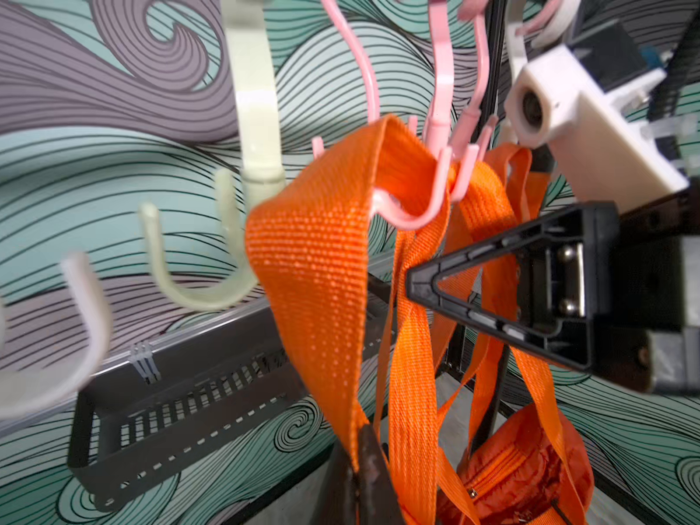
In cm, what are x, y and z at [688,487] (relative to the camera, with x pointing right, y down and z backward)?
(58.7, 36.4, -48.8)

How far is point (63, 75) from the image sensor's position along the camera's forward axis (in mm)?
286

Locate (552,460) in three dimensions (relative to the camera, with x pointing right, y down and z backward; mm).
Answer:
(191, 176, -270)

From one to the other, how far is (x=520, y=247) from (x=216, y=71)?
379 mm

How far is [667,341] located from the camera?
9.0cm

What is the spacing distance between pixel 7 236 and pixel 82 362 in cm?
34.7

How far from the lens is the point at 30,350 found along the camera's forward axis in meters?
0.33

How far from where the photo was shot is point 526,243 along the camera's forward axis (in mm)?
131

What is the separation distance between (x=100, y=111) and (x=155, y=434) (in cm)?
30.5

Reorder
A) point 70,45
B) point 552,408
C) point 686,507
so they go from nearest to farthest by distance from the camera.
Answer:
point 552,408 → point 70,45 → point 686,507

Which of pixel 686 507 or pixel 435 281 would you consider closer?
pixel 435 281

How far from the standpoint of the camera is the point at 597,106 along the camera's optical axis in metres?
0.13

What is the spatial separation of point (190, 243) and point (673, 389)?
0.44m

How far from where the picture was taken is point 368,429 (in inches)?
3.32

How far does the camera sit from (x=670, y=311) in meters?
0.09

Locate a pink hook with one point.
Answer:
[414,223]

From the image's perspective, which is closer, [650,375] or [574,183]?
[650,375]

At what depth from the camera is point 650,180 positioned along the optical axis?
0.388 ft
